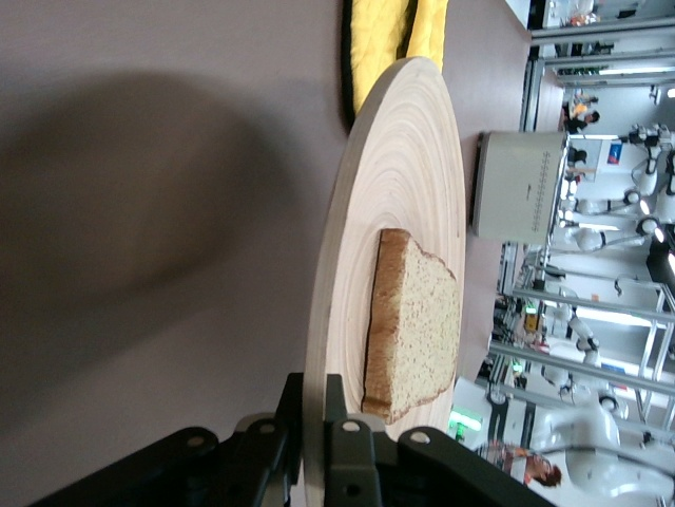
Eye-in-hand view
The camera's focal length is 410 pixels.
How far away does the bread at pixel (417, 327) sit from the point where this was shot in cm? It's 25.6 cm away.
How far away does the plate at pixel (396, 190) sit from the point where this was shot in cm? It's 24.0 cm away.
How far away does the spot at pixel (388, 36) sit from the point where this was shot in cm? It's 40.2 cm away.
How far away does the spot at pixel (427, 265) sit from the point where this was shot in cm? It's 26.2 cm away.
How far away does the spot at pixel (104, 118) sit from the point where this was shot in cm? It's 18.9 cm away.
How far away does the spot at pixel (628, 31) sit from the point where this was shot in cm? It's 118.4 cm away.
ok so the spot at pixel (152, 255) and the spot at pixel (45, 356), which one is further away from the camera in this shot Farther: the spot at pixel (152, 255)
